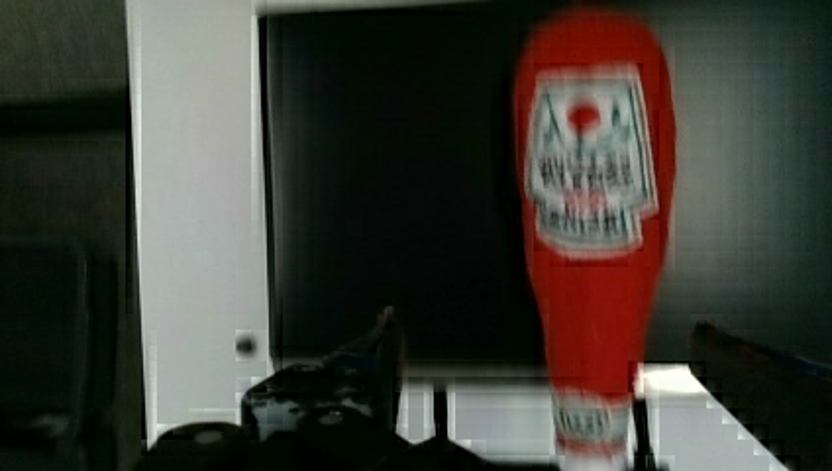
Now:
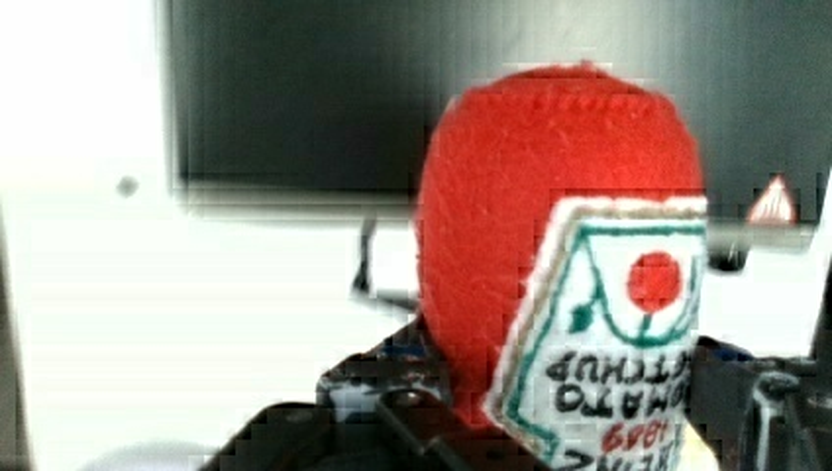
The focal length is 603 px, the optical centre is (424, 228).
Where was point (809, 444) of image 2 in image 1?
on the gripper
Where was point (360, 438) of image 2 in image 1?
on the gripper
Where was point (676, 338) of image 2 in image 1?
moved
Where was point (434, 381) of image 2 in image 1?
on the gripper
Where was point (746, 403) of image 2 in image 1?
on the gripper
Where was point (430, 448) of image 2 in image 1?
on the gripper
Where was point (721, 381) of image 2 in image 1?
on the gripper
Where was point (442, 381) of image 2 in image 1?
on the gripper
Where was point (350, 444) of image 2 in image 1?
on the gripper
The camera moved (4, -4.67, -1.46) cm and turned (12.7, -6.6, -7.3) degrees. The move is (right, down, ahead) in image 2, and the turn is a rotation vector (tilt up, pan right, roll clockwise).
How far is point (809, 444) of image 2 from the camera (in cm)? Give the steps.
Same point in image 1: it moves with the camera, so can't triangulate
Depth ~ 8.7 cm
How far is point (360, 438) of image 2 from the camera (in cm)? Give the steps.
Same point in image 1: it moves with the camera, so can't triangulate
Depth ~ 10.6 cm
